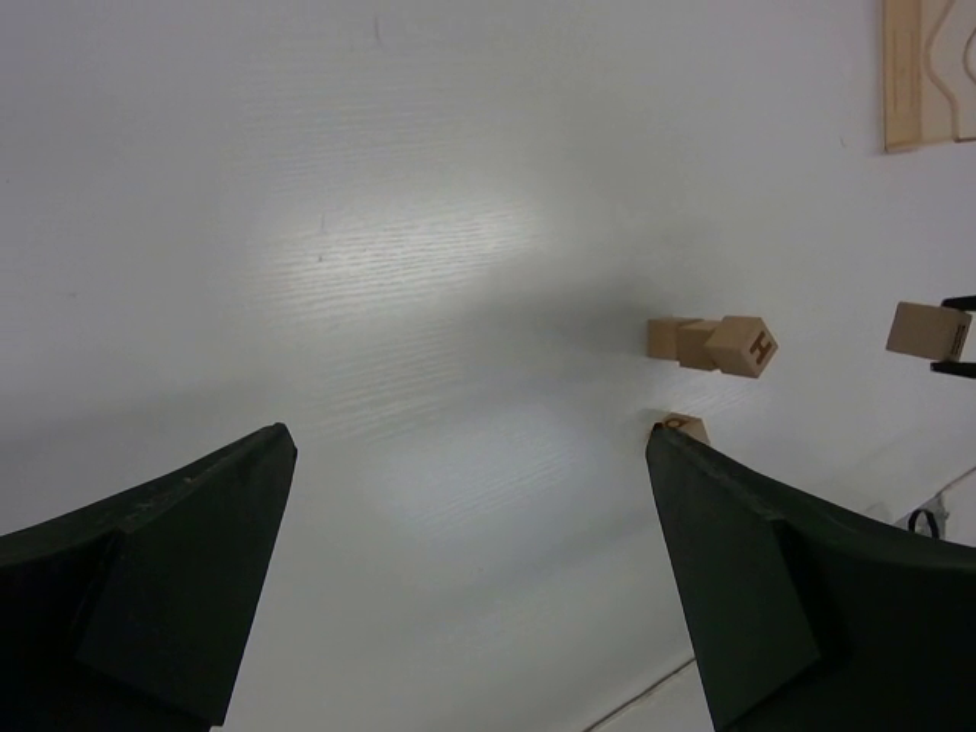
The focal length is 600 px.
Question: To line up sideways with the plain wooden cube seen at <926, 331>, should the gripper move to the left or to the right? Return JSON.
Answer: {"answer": "right"}

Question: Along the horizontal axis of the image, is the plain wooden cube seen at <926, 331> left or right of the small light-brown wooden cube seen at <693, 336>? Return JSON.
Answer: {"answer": "right"}

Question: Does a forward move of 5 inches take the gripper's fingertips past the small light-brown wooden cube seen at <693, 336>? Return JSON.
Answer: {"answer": false}

